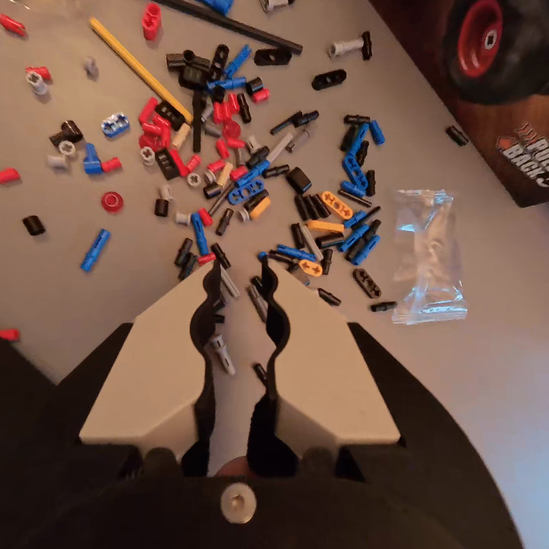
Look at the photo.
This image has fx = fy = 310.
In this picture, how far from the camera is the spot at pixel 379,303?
20.5 cm, roughly.

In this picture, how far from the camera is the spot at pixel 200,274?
11.5 cm, roughly.

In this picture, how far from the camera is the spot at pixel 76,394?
6.5 cm, roughly.

